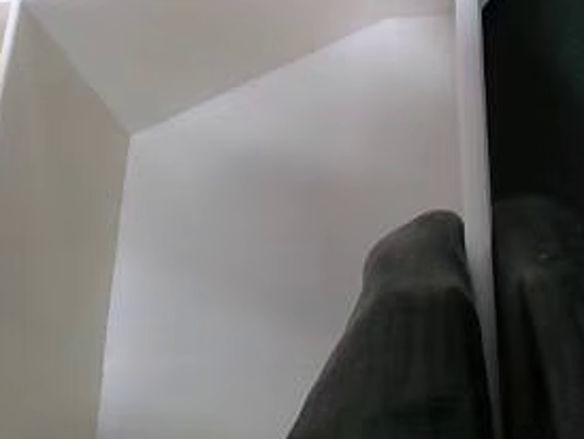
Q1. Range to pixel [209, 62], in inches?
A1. approx. 5.6 inches

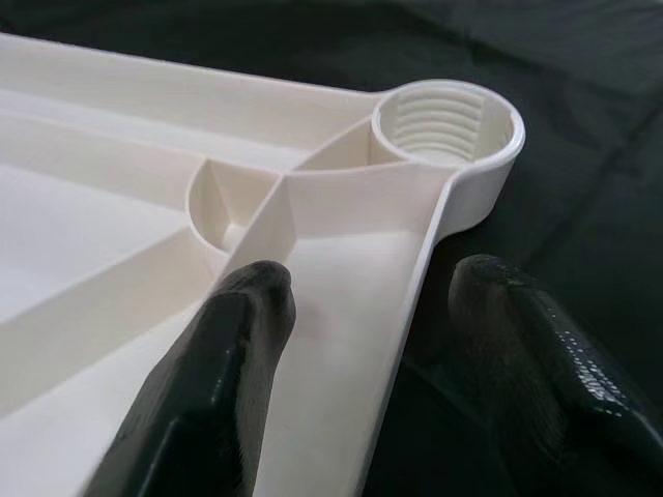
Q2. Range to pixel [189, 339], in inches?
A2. approx. 2.6 inches

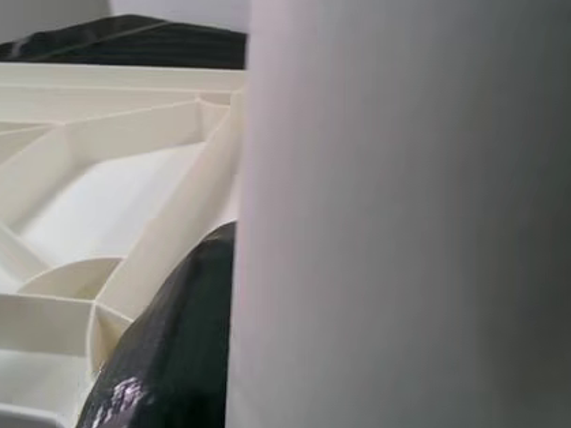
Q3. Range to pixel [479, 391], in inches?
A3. approx. 2.4 inches

